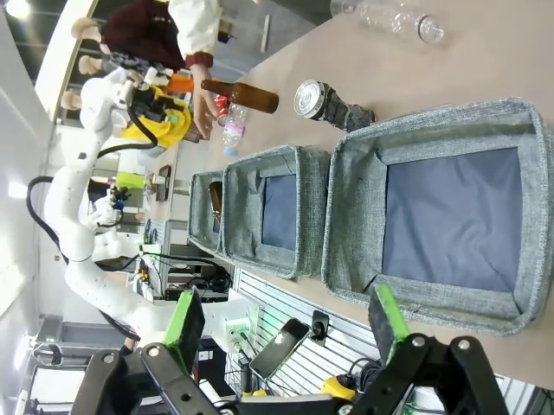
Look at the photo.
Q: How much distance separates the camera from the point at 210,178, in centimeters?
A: 99.2 cm
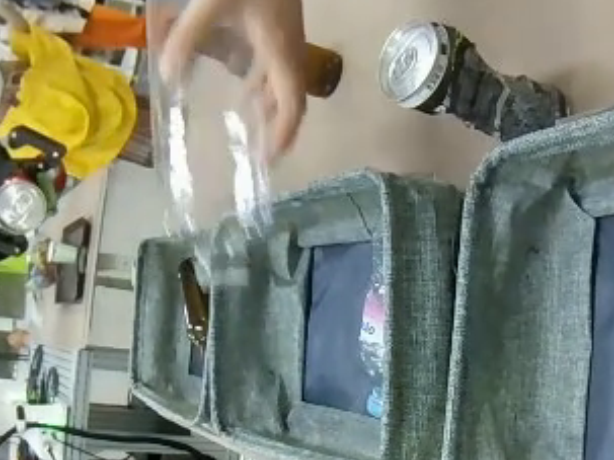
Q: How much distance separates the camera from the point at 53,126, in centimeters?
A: 238.5 cm
